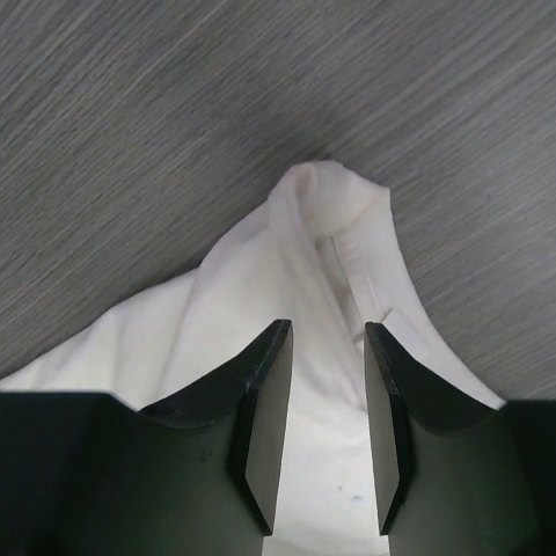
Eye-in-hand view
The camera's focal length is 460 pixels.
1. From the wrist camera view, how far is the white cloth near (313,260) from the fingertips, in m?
Looks like 0.057 m.
